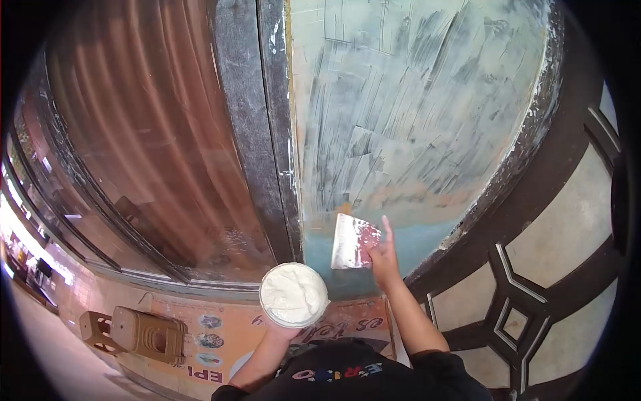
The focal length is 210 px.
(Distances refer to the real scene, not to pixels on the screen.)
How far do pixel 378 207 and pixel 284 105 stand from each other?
34.9cm

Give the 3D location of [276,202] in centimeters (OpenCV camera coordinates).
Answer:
(-8.7, -0.3, 49.8)

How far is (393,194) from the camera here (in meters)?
0.48

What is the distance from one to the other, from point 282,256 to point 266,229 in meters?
0.19

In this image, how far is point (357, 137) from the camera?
352 millimetres

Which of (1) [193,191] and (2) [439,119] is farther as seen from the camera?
(1) [193,191]

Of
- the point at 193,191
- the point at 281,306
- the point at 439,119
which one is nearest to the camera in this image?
the point at 439,119

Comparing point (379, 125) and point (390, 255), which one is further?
point (390, 255)

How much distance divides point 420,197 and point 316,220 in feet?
0.94

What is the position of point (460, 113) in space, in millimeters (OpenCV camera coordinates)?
(289, -177, 295)

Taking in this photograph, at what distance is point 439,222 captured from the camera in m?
0.61

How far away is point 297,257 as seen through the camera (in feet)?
2.38

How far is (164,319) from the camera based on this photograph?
1.00m

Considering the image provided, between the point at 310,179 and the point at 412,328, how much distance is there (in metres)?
0.40

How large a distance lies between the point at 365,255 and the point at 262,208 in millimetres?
272

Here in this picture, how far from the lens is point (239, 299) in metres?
1.19

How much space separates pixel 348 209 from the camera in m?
0.51

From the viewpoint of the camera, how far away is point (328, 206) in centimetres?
50.2

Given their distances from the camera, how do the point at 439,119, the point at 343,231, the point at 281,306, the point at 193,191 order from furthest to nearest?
the point at 193,191 → the point at 343,231 → the point at 281,306 → the point at 439,119

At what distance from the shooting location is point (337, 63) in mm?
245

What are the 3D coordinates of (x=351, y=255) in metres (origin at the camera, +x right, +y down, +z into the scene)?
(0.083, 0.111, 0.433)

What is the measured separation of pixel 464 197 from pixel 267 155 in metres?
0.57

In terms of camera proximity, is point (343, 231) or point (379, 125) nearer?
point (379, 125)
